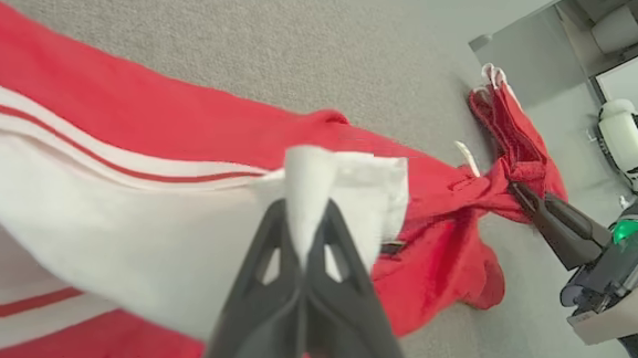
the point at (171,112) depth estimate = 0.244 m.
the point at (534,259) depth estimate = 0.596 m.
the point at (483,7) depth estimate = 1.279 m.
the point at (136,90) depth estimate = 0.232 m.
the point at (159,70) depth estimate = 0.253 m.
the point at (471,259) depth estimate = 0.391 m.
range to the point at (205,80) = 0.276 m.
